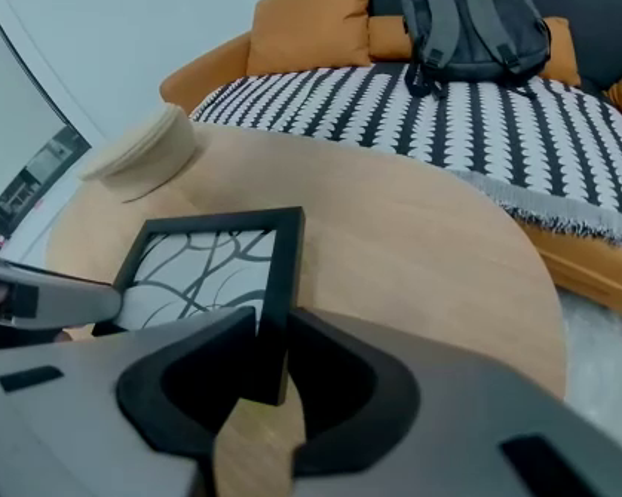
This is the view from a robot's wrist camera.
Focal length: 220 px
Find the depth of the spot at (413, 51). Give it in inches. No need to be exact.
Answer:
about 15 inches
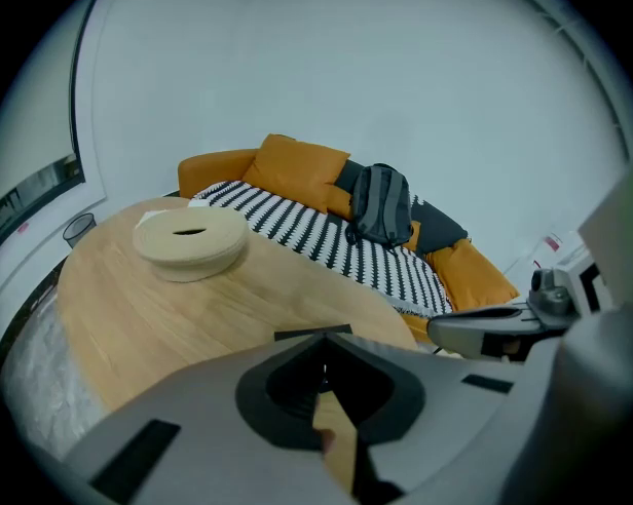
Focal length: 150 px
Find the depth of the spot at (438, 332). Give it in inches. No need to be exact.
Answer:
about 5 inches
